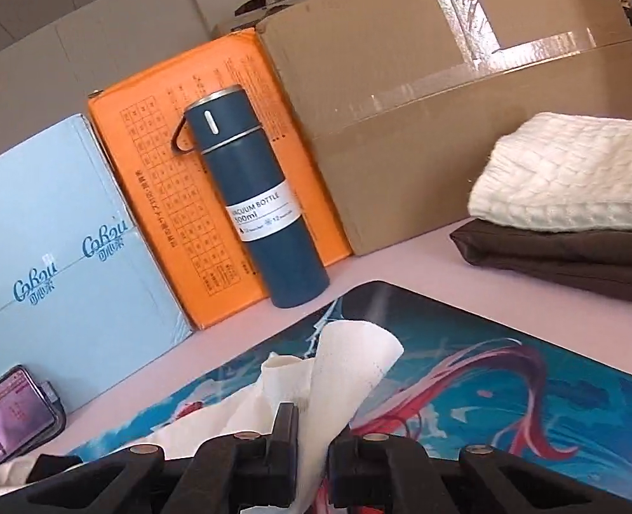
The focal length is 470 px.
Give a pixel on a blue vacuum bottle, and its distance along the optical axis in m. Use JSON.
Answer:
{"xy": [253, 203], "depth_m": 0.445}

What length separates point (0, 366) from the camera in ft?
1.343

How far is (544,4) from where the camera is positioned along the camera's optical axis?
430 mm

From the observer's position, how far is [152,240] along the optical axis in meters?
0.493

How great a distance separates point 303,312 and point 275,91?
240 millimetres

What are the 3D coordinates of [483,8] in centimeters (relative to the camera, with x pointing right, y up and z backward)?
(17.8, 27.0, -43.8)

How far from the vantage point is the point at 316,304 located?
1.528 ft

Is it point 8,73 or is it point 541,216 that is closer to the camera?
point 541,216

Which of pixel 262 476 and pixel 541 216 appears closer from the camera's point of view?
pixel 262 476

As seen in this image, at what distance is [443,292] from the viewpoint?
1.243 ft

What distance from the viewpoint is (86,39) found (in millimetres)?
3512

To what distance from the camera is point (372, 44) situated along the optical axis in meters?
0.454

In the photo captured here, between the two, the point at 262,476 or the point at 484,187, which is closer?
the point at 262,476

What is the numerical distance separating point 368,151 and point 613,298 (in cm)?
29.4

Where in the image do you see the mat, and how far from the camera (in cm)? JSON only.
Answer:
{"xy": [577, 419], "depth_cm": 19.4}

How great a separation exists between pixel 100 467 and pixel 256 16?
4.063 metres

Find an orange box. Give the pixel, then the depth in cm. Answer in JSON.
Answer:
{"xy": [164, 154], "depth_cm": 48.1}

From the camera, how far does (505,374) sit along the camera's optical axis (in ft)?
0.824

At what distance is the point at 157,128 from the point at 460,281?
1.115 ft

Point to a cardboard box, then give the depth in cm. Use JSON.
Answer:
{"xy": [450, 89], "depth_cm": 46.6}

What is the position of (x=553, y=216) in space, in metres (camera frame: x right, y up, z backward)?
(0.177, 0.034, -0.324)
